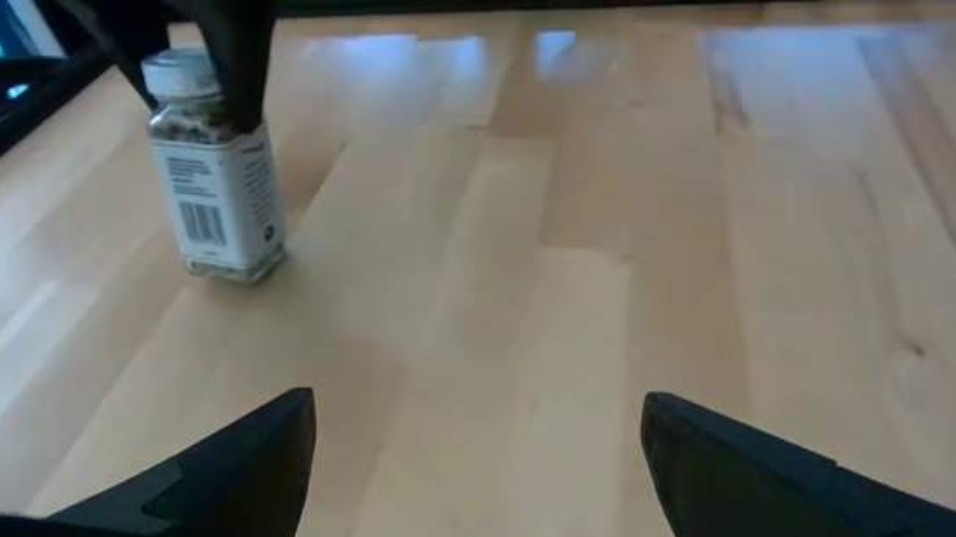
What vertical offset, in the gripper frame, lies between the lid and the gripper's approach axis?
Up 0.073 m.
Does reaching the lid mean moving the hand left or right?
Left.
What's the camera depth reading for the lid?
0.236 m.
